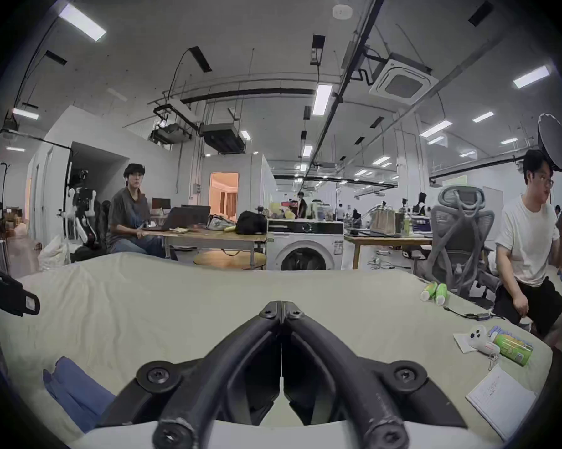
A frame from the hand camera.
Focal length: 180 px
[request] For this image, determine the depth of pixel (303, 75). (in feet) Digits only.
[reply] 11.0
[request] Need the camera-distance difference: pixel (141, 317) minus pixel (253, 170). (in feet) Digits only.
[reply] -19.1
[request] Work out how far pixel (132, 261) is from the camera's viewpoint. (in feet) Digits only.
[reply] 2.7
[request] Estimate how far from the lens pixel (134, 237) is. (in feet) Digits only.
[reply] 4.2
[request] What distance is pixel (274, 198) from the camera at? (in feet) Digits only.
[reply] 26.6
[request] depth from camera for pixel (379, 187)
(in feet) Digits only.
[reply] 24.8
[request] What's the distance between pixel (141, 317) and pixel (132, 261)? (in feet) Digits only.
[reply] 2.2
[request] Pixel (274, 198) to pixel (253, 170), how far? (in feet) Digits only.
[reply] 7.1
